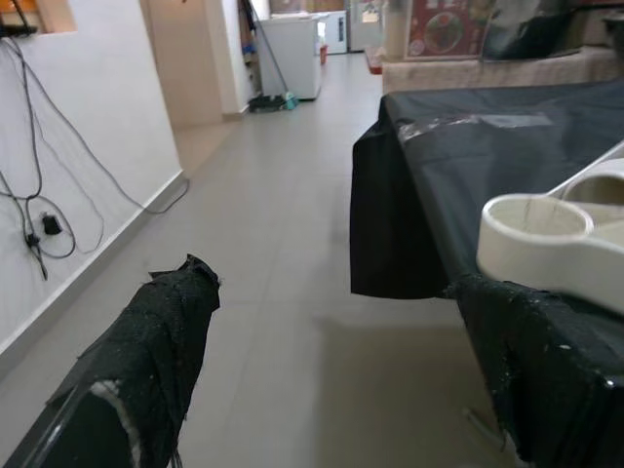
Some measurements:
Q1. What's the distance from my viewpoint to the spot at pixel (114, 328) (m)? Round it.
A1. ~0.07 meters

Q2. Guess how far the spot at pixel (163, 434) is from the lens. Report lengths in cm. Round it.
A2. ~7 centimeters

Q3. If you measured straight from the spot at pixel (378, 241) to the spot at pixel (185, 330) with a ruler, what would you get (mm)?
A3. ~751 millimeters

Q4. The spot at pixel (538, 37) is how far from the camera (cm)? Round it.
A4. ~90 centimeters

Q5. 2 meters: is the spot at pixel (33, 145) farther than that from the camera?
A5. No

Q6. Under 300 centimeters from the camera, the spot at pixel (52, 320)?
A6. Yes

